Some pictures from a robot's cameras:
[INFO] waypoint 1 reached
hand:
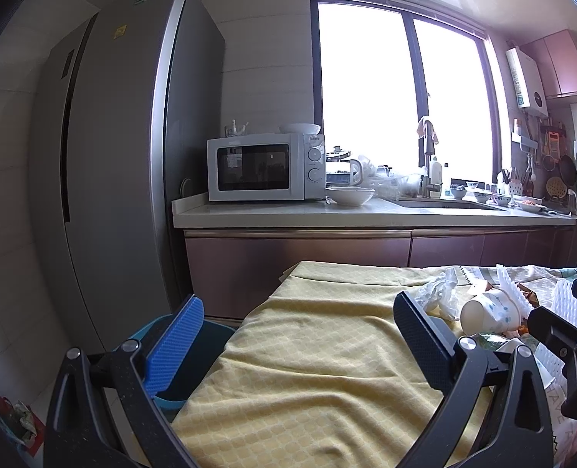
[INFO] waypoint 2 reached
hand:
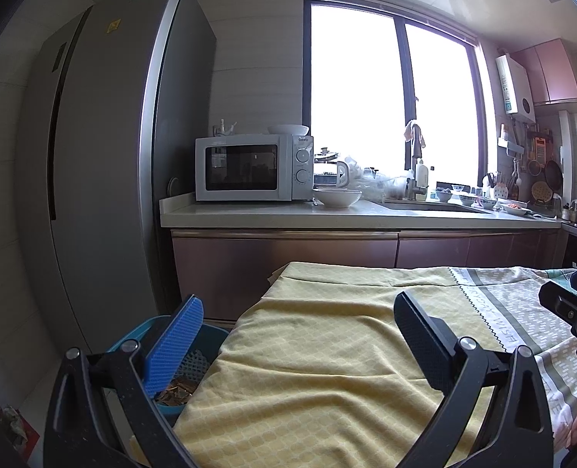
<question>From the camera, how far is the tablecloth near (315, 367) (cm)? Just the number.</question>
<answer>22.5</answer>
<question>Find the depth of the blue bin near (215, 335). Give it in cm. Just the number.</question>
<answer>36.7</answer>
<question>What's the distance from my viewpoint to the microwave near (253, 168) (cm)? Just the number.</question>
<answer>83.5</answer>
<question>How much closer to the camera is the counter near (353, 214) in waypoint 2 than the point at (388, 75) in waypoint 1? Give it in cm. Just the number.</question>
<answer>45.2</answer>
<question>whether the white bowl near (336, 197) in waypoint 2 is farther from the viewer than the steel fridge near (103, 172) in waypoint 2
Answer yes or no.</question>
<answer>Yes</answer>
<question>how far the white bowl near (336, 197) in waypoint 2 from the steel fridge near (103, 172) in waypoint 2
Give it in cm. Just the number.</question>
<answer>78.2</answer>
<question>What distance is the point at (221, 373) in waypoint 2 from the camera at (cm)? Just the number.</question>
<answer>20.9</answer>
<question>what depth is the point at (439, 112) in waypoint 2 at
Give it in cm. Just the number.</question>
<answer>123.3</answer>
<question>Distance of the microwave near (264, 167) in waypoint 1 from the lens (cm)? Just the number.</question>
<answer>84.1</answer>
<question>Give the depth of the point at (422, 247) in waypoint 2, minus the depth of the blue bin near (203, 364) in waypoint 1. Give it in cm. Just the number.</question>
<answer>32.2</answer>
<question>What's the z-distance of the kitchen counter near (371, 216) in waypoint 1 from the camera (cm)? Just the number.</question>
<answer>66.3</answer>
